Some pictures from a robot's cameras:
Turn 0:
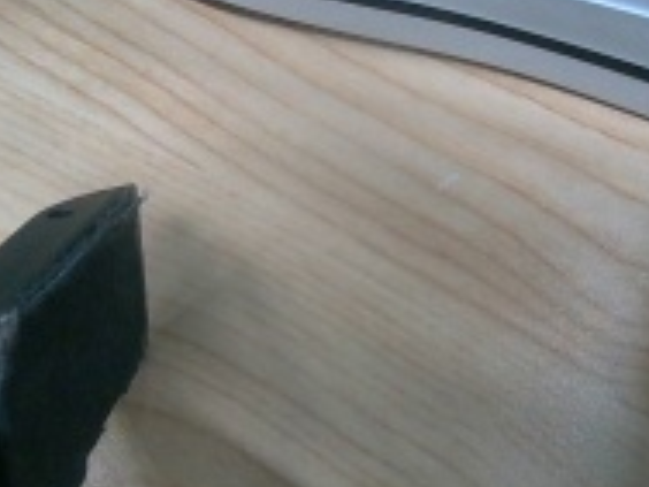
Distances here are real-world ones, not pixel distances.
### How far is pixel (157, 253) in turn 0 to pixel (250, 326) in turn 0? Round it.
I get 2 cm.

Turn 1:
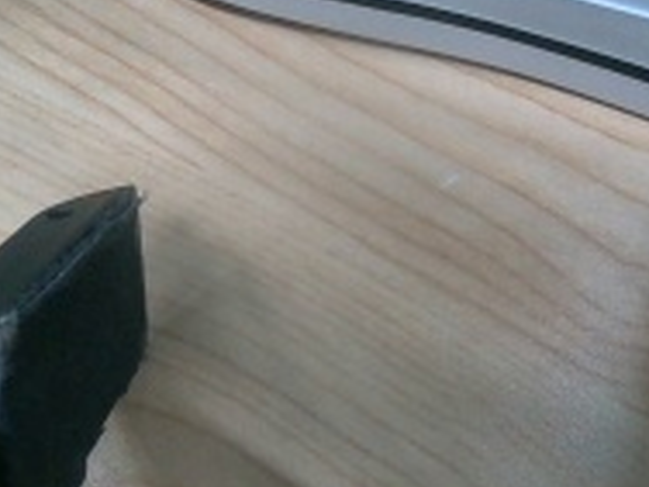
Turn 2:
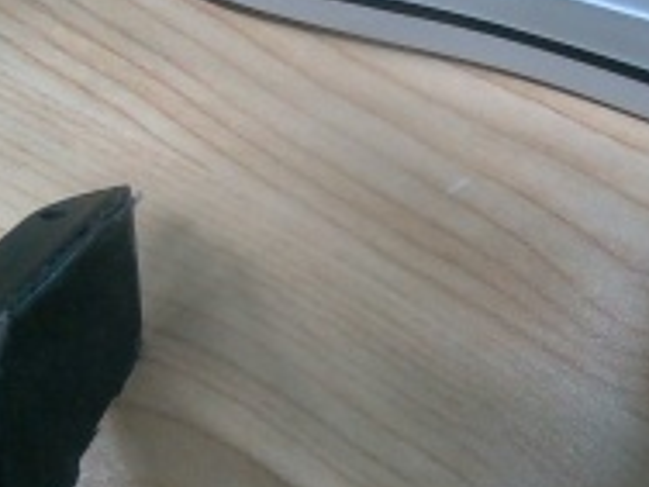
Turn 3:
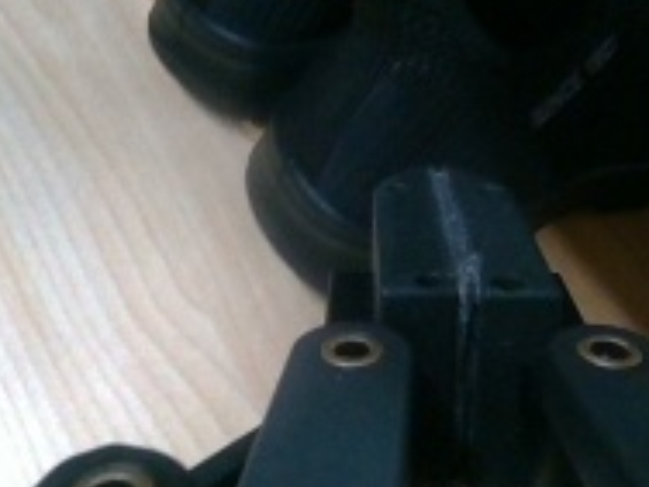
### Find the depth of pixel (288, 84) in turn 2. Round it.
Roughly 12 cm from the viewpoint.

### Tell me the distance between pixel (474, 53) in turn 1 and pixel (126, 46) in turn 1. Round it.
Around 6 cm, point to point.

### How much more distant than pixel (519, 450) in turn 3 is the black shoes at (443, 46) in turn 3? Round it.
Approximately 11 cm.

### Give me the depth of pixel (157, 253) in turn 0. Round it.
Looks like 11 cm.

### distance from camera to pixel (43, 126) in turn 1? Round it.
Roughly 12 cm.

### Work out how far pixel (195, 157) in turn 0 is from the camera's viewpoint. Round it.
Roughly 12 cm from the viewpoint.

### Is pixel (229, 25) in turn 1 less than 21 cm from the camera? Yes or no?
yes

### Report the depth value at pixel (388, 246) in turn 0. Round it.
The depth is 11 cm.

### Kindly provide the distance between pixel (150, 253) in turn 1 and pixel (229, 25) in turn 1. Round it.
About 4 cm.

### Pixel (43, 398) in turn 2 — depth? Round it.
Maybe 7 cm.

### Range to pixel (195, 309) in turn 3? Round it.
Around 27 cm.

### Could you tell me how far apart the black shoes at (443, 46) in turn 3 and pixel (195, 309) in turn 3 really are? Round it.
It's about 13 cm.

